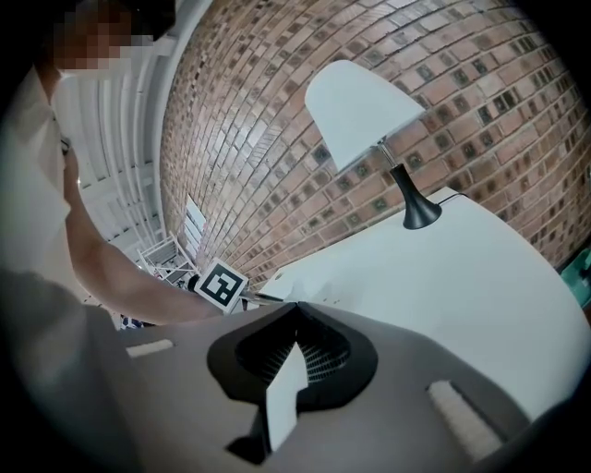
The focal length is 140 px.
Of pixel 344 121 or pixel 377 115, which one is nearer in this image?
pixel 377 115

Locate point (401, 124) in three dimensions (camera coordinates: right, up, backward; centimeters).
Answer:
(14.6, 15.6, -13.7)

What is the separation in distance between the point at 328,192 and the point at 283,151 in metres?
0.221

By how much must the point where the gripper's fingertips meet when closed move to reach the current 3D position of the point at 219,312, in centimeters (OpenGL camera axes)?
(-11.9, -7.2, -8.5)

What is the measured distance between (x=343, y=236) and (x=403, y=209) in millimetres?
227

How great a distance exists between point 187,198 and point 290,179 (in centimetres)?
105.2

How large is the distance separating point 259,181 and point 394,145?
0.520 m

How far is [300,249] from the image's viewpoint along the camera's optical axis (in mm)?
654

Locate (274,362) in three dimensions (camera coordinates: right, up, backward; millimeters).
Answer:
(-15, -88, -76)

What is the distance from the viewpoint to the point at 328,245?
22.39 inches

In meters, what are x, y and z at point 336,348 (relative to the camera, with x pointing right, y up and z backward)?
(0.021, -0.061, -0.062)

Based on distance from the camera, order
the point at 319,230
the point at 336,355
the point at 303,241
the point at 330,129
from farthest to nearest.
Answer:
the point at 303,241
the point at 319,230
the point at 330,129
the point at 336,355

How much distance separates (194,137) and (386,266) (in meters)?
1.126

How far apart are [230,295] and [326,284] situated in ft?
0.749

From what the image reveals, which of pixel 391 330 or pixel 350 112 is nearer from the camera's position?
pixel 391 330

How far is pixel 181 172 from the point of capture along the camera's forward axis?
2.923ft

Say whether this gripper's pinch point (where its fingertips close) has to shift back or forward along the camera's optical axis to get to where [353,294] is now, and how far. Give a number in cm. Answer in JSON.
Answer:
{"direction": "forward", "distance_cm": 13.4}

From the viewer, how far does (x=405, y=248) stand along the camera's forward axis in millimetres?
234

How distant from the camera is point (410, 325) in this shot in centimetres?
11.9

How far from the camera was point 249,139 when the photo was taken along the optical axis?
496 millimetres

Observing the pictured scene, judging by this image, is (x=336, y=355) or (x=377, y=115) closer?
(x=336, y=355)

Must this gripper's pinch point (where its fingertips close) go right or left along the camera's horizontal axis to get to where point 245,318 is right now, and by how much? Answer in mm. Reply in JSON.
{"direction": "left", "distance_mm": 25}

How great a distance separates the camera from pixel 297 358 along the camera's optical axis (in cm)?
18.4

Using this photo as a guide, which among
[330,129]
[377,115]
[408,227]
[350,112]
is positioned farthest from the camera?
[408,227]

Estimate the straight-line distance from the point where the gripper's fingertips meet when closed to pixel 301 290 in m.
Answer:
0.309

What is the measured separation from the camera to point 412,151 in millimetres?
282

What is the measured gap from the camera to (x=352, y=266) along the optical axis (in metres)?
0.324
